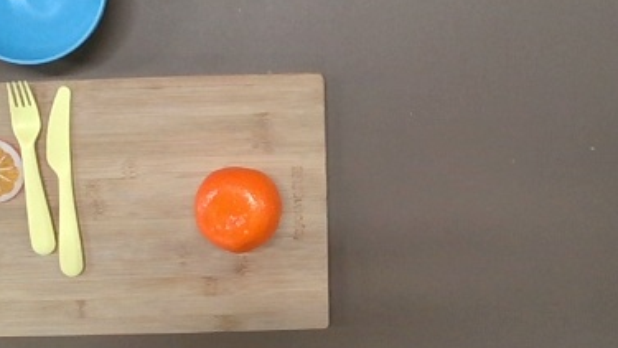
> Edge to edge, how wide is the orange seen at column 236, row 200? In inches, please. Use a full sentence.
From the image, the width of the orange seen at column 236, row 200 is estimated at 2.8 in.
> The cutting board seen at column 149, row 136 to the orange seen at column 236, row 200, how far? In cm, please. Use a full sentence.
Going straight from the cutting board seen at column 149, row 136 to the orange seen at column 236, row 200 covers 11.4 cm.
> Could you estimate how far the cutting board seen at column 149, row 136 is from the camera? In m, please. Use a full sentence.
The cutting board seen at column 149, row 136 sits 0.579 m from the camera.
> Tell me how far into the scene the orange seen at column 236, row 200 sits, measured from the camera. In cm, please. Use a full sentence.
In camera coordinates, the orange seen at column 236, row 200 has a depth of 52.3 cm.
